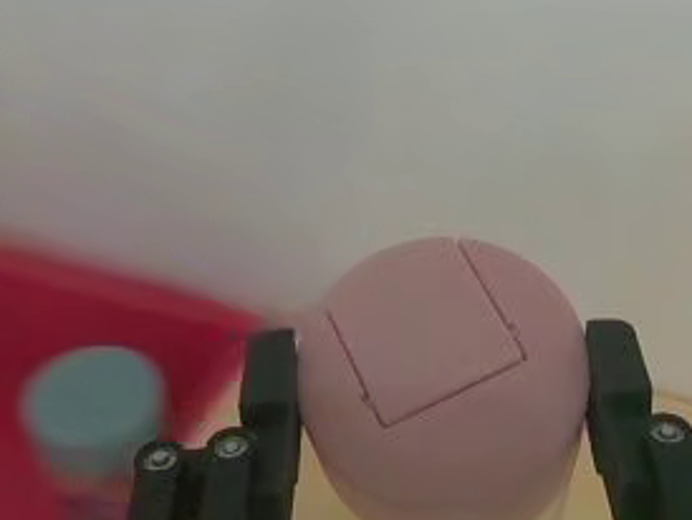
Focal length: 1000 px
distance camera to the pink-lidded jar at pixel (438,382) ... 14.9 cm
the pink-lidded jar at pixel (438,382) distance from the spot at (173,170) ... 30.0 cm
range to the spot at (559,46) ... 31.6 cm
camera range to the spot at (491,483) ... 14.4 cm
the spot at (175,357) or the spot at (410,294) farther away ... the spot at (175,357)
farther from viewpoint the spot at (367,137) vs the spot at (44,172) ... the spot at (44,172)
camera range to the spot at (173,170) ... 43.0 cm
